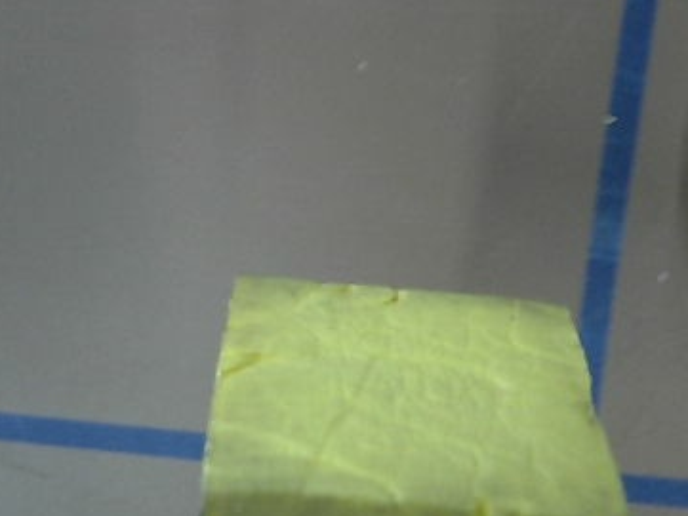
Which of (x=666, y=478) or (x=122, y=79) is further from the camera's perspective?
(x=666, y=478)

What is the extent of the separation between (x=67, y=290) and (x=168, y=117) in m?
0.068

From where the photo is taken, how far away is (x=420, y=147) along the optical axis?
0.279 m

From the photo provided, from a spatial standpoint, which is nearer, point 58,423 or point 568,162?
point 568,162

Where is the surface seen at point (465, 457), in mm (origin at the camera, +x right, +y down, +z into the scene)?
(17, 27, 122)

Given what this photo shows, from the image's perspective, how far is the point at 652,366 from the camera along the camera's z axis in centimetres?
29.2

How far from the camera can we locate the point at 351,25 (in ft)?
0.890

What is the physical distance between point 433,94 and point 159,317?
0.116 m

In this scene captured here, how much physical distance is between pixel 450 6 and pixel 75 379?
0.572ft

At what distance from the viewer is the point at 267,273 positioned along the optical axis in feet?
0.951

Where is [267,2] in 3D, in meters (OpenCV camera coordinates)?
(-0.024, -0.080, 0.270)

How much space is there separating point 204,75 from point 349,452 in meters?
0.182

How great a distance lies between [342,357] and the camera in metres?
0.140

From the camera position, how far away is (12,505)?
310 millimetres

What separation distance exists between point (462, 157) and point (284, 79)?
6.1 centimetres

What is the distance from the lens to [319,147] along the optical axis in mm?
280

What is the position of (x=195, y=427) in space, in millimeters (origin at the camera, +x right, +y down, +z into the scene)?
(-50, 57, 302)

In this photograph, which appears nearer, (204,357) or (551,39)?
(551,39)

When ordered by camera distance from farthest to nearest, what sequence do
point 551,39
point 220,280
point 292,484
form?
point 220,280, point 551,39, point 292,484

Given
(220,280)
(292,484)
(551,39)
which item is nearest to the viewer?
(292,484)

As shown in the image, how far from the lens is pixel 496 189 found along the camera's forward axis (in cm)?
28.1

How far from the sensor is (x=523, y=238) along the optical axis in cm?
28.4

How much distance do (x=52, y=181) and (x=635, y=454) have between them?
0.696 ft
